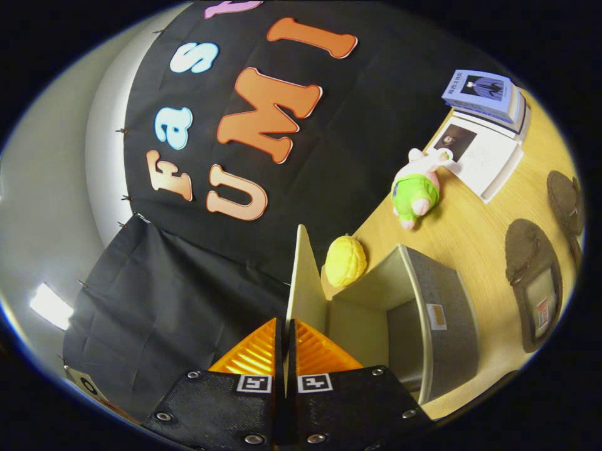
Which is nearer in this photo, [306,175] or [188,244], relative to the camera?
[306,175]

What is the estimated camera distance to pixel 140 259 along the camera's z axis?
38.88 inches

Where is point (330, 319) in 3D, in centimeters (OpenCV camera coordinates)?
(5.6, 19.4, 33.2)

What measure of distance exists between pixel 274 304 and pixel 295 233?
50.2cm

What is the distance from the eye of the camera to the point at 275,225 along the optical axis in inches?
38.51

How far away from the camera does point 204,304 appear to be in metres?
0.972

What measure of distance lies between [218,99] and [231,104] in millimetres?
64

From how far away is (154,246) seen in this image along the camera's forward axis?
3.513 feet

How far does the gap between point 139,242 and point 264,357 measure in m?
1.415

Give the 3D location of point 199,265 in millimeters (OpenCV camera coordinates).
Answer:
(-613, 277, 1112)

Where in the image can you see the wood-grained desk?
(475, 232)

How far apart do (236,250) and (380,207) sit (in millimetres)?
849

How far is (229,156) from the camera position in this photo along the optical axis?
0.767 metres

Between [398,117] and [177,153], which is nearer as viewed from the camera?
[398,117]

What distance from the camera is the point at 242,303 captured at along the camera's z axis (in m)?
1.046

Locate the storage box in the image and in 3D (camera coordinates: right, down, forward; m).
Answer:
(443, 326), at (0.159, 0.121, 0.157)

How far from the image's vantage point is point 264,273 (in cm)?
123.8

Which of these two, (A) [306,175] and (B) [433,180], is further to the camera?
(A) [306,175]

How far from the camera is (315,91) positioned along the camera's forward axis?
21.23 inches
